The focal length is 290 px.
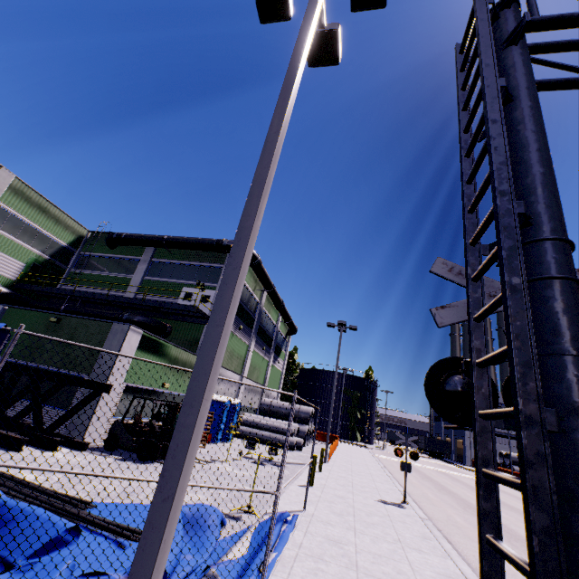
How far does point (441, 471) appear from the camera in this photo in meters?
34.0

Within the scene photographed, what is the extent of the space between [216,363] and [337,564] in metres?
6.39

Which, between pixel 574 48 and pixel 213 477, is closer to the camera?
pixel 574 48

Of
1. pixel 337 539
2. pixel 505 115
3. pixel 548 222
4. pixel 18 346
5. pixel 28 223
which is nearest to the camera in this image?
pixel 548 222

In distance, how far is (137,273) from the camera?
24891 mm

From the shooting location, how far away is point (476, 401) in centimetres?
275

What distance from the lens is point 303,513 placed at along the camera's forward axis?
8.66 metres

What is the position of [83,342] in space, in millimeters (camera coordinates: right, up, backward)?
(-9714, -2498, -13664)

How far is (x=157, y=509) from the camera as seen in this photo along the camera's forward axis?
2.18 m

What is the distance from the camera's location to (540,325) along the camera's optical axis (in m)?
2.48

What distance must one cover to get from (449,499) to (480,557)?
20180 mm

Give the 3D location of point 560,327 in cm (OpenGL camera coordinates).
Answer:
(223, -32, -238)

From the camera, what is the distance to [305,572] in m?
5.51

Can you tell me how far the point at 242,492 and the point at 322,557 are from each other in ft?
15.4

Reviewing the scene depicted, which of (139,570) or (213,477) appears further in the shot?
(213,477)

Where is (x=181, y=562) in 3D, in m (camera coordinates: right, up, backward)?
(-1.83, -4.62, -4.90)

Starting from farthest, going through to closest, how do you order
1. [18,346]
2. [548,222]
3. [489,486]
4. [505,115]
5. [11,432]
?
[18,346], [11,432], [505,115], [548,222], [489,486]

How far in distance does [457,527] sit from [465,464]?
58335 mm

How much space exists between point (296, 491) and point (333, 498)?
152cm

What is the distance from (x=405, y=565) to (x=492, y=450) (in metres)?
6.47

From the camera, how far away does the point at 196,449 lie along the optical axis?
245cm

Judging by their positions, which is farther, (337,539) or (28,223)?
(28,223)

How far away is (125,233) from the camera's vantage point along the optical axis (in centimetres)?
2525
